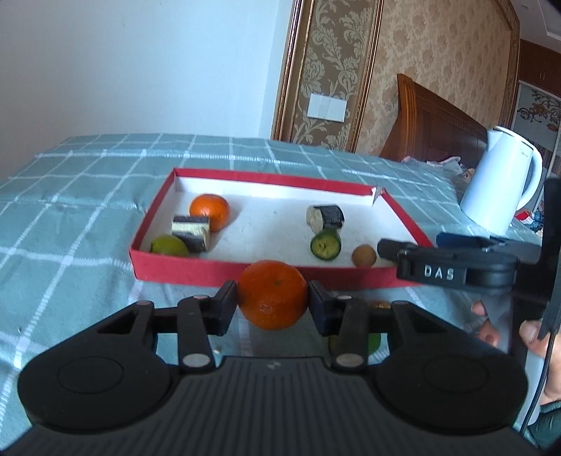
What's the camera depth reading for pixel (229,354)? No need to be exact. Tell me briefly.
Estimated at 0.16 metres.
Where along the depth axis is pixel (397,139), counting from the camera? No need to be exact. Tell me briefly.
It's about 1.09 metres away.
Tell me which of pixel (124,210) and pixel (454,323) sits nearer to the lens. Tell me briefly.
It looks like pixel (454,323) is nearer.
